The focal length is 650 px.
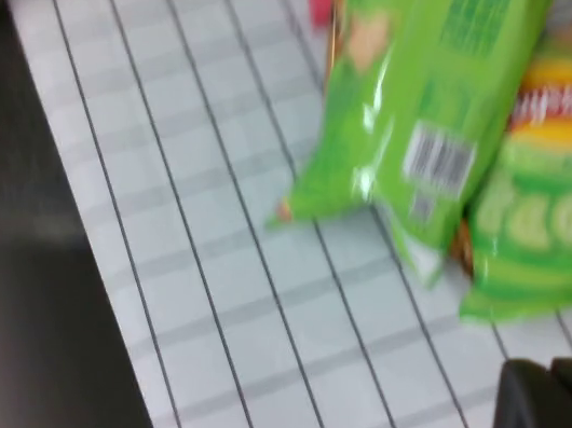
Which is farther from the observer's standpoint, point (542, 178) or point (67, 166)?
point (67, 166)

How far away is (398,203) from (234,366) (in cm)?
14.4

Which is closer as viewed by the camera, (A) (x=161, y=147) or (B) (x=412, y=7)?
(B) (x=412, y=7)

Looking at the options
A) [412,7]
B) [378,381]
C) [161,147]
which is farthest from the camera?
[161,147]

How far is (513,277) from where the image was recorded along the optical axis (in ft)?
1.149

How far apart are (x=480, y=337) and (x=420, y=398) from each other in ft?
0.177

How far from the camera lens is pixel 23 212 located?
0.431m

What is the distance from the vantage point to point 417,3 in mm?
357

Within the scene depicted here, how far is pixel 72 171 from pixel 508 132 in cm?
27.6

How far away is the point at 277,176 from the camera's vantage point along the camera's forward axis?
1.434 feet

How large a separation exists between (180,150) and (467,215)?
19.4 centimetres

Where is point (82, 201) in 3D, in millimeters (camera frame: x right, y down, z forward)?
(-134, -8, 433)

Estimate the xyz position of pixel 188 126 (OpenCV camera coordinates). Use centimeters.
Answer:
(-6.7, -6.0, 44.9)

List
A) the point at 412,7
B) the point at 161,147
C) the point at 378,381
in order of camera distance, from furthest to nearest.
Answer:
the point at 161,147 → the point at 378,381 → the point at 412,7

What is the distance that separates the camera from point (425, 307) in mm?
413

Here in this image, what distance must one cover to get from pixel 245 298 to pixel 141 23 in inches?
8.40

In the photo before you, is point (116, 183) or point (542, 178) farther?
point (116, 183)

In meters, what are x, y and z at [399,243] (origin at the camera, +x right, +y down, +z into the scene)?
(0.065, 0.017, 0.372)

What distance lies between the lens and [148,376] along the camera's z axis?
0.399m

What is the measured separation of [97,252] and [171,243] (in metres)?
0.047

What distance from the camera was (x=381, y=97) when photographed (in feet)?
1.160

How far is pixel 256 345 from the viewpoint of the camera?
40.5cm

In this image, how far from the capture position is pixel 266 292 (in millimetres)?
415
